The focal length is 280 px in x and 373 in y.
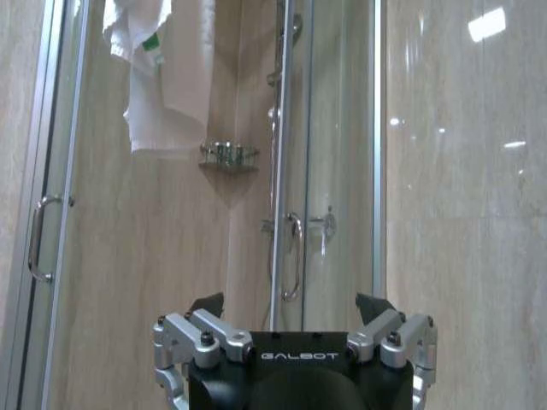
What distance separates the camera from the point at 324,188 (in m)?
1.13

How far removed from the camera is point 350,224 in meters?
1.02

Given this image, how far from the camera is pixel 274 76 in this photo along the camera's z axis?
125.2 cm

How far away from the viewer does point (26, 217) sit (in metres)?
0.93

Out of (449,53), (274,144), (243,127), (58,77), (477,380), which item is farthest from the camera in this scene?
(243,127)

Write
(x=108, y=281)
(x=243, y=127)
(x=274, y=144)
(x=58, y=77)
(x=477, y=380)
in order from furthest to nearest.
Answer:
(x=243, y=127), (x=274, y=144), (x=108, y=281), (x=58, y=77), (x=477, y=380)

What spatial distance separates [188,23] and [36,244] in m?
0.52

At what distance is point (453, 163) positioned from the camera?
2.644 feet

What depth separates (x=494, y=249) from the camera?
0.72m

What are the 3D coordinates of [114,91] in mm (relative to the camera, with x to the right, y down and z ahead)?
(-689, -364, 1166)

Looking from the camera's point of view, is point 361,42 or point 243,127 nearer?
point 361,42

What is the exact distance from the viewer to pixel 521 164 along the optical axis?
0.70 meters

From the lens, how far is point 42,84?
3.235 ft

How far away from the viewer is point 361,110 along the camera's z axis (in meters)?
1.01

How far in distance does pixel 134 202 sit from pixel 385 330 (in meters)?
1.26

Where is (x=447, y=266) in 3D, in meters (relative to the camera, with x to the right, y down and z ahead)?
(0.480, 0.125, 0.789)

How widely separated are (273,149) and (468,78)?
0.78m

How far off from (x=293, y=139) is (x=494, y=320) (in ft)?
2.77

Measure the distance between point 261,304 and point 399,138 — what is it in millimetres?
768

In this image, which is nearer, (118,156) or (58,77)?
(58,77)

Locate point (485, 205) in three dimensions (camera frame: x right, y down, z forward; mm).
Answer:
(554, -3, 742)

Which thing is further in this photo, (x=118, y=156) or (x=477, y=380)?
(x=118, y=156)

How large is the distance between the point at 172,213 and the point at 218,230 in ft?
0.85
